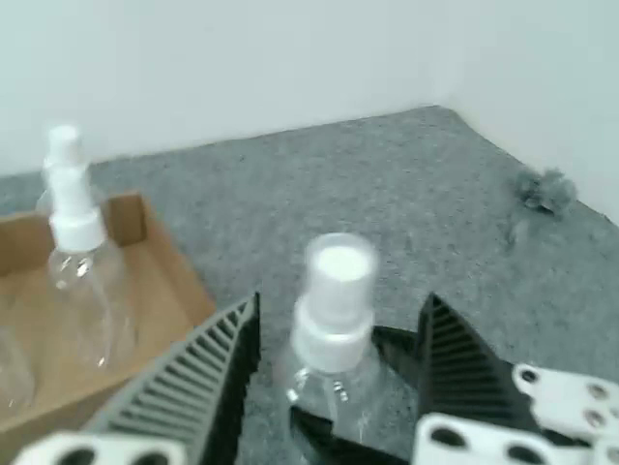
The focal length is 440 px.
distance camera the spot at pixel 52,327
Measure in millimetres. 292 mm
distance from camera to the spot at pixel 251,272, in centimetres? 33.1 cm
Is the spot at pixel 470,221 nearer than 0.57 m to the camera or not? yes
